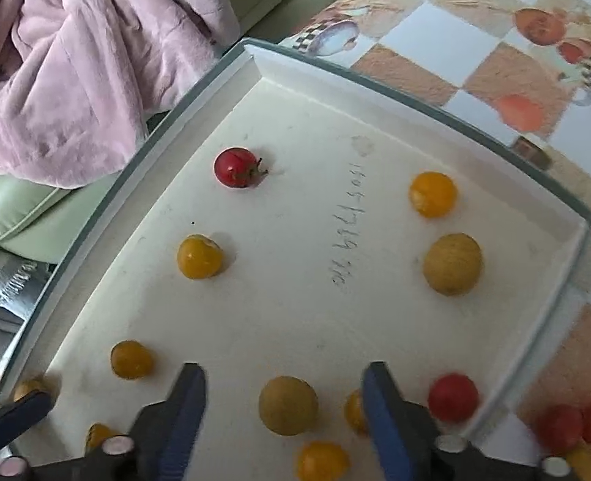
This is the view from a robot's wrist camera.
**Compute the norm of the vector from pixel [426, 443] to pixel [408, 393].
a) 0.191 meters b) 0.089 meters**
b)

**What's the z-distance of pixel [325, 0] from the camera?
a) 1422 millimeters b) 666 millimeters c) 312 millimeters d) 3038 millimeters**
b)

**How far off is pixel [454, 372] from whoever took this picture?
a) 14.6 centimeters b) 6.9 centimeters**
a)

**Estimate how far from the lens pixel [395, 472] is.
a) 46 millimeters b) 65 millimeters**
b)

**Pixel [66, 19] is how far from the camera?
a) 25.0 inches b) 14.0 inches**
b)

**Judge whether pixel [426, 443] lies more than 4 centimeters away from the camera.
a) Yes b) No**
a)

